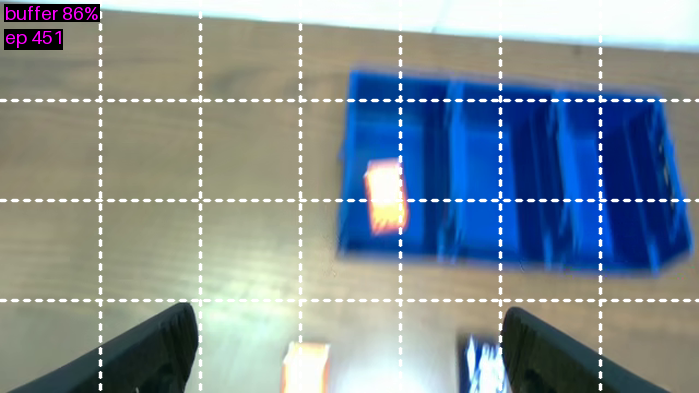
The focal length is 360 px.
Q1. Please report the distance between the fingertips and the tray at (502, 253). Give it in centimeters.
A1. 30.2

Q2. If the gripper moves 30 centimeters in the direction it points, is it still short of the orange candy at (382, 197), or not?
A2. no

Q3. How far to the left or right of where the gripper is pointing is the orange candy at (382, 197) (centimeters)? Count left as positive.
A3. -2.3

